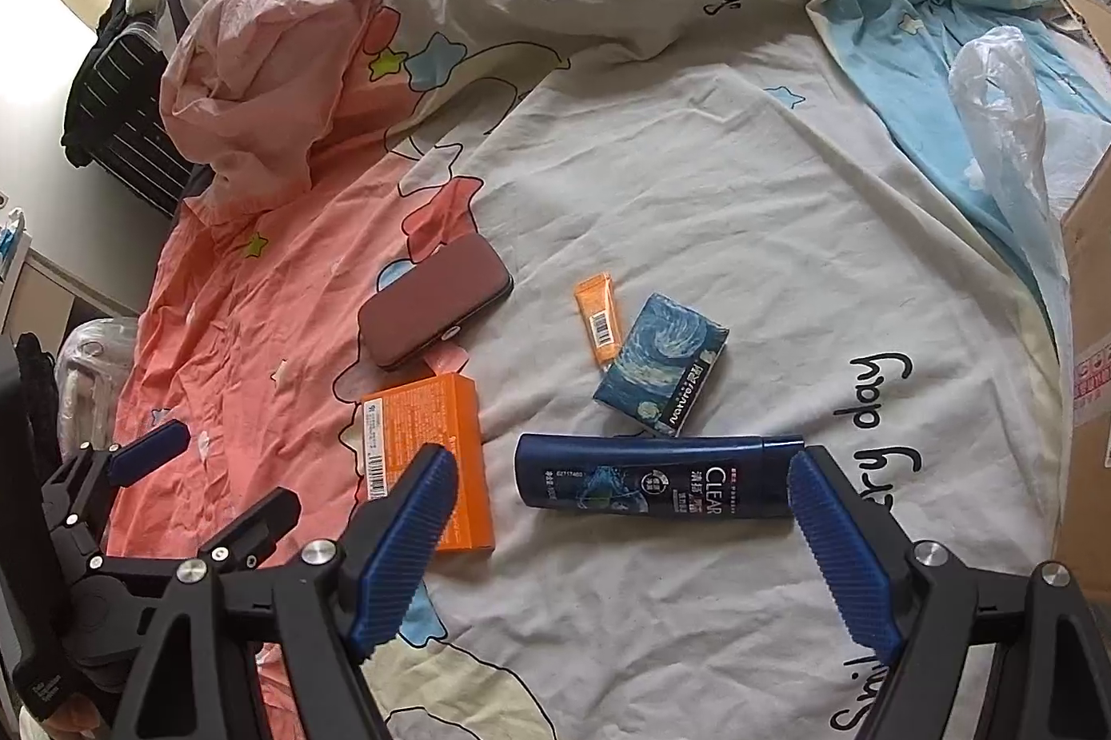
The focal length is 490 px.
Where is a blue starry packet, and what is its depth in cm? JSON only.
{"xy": [665, 364], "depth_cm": 24.2}
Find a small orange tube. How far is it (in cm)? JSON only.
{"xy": [597, 319], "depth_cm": 28.1}
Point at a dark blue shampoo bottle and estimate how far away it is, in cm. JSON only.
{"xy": [661, 477], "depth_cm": 21.1}
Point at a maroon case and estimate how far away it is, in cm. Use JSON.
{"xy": [433, 300], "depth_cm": 30.3}
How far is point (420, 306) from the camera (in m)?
0.301
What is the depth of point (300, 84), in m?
0.350
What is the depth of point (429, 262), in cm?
31.8
